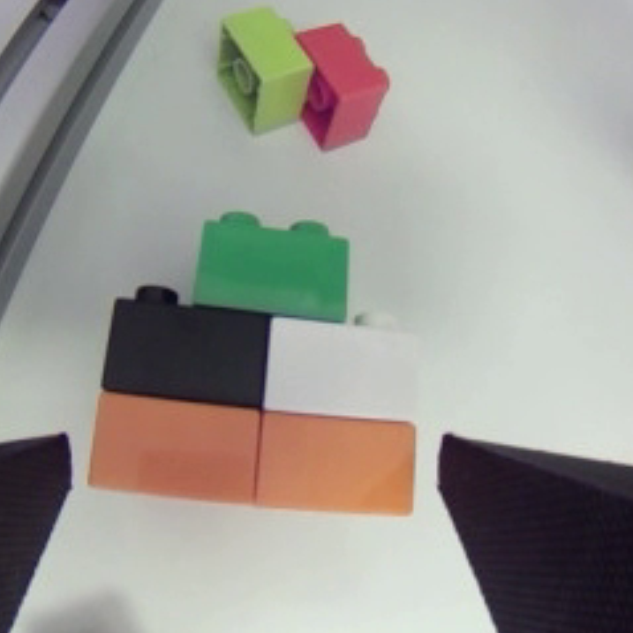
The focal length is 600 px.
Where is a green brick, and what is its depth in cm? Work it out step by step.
Position in the image: (271, 271)
Edge pixels: (200, 256), (347, 274)
Size in the image = sqrt((347 - 200)**2 + (274 - 256)**2) = 148 px
Real size ~ 3.1 cm
Distance from the camera = focal length * real size / size in the image = 600 * 3.1 / 148 = 12.6 cm
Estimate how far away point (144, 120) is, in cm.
20.8
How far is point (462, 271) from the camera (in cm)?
20.1
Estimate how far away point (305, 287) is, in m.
0.125
